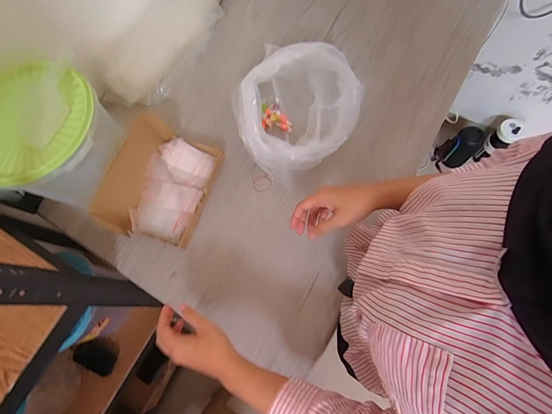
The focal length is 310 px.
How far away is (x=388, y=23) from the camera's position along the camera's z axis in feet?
2.348

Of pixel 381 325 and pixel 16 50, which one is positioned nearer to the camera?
pixel 381 325

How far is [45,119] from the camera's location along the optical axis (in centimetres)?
47.4

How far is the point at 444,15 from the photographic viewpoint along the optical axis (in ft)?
2.346

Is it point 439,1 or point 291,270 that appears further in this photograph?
point 439,1

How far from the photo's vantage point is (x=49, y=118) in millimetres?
474

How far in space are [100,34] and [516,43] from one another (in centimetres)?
115.5

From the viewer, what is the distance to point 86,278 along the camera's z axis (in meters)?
0.530

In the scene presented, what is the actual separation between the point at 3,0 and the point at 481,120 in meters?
1.533

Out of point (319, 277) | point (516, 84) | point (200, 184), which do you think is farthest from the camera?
point (516, 84)

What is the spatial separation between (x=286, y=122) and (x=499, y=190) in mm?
413

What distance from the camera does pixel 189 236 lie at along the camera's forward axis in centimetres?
56.9

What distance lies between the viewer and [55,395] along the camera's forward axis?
0.776m

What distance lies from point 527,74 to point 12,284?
142.1 cm

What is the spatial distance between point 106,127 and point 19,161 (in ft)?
0.477

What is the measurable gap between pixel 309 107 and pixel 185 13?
1.321 feet

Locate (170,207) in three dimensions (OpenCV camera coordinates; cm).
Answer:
(-19.8, 0.1, 57.9)

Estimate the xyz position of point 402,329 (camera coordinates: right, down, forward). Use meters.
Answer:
(0.103, 0.100, 0.251)

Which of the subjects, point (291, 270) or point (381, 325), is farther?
point (291, 270)

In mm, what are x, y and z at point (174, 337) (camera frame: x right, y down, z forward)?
(-132, 169, 399)

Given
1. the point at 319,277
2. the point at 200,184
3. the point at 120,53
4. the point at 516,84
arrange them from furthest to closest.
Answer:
the point at 516,84 → the point at 120,53 → the point at 200,184 → the point at 319,277

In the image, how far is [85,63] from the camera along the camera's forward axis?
683 mm

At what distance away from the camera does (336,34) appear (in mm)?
704
